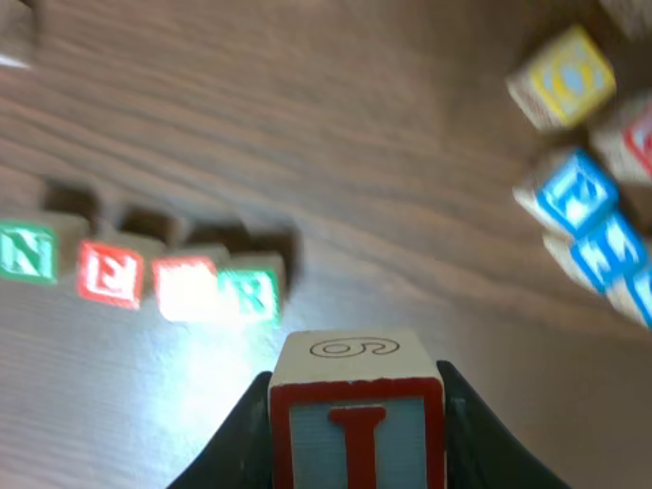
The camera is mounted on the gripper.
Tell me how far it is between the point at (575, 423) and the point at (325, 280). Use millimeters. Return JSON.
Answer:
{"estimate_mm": 177}
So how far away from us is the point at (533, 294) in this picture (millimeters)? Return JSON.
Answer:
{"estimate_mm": 247}
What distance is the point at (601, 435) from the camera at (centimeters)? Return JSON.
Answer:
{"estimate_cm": 26}
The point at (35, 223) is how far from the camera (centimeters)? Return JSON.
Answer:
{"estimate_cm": 23}
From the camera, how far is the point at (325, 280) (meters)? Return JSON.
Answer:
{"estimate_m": 0.25}
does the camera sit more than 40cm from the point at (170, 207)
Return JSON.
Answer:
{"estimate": false}
